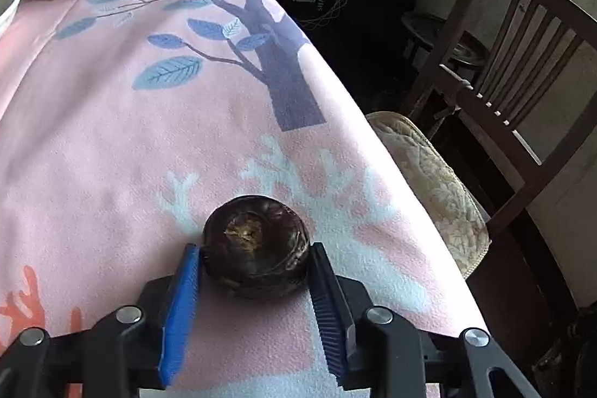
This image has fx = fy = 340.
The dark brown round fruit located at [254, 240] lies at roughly 11.7cm from the camera.
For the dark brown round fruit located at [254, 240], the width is 3.8cm.
